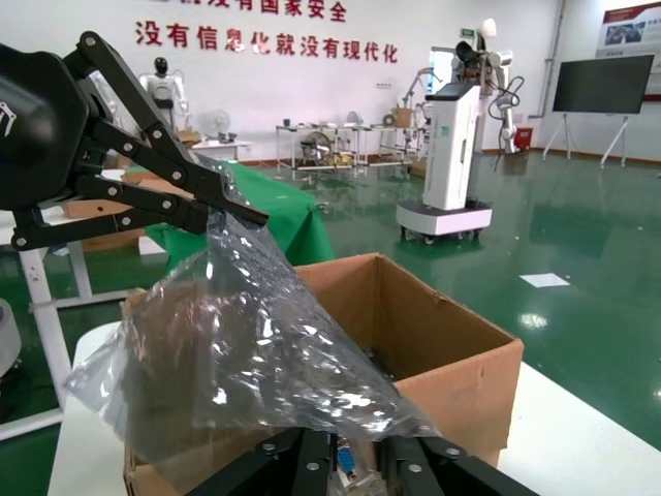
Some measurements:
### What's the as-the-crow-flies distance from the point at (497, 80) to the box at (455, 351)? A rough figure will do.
3.0 m

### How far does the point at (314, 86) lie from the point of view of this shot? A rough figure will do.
6.1 m

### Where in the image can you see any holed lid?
The camera can't see the holed lid from here.

